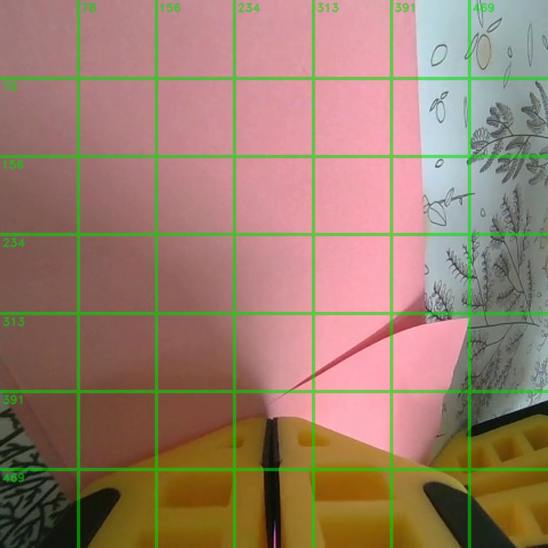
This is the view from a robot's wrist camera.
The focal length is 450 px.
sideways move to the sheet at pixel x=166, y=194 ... Left 1.6 cm
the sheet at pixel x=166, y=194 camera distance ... 6.9 cm
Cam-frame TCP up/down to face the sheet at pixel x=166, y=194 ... Up
